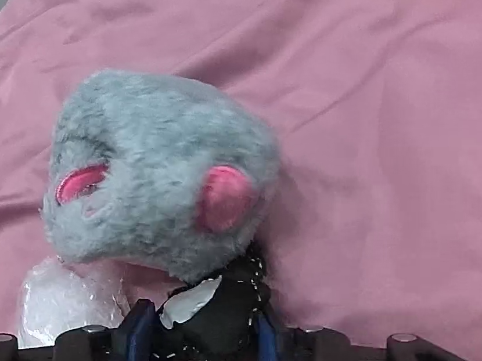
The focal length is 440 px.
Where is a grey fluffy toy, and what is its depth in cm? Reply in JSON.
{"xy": [164, 175], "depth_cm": 12.8}
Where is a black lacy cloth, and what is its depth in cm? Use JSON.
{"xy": [215, 337], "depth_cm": 12.3}
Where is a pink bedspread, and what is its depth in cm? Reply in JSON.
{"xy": [441, 36], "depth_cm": 17.9}
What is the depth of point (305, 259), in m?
0.160
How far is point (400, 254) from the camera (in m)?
0.143
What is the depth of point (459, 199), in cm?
14.2
